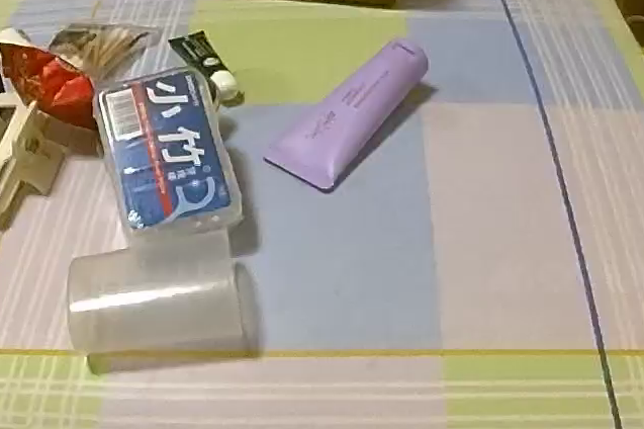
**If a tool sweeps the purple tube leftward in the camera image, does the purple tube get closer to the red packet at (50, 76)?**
Yes

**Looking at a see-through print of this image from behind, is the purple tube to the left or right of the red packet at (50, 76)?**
Left

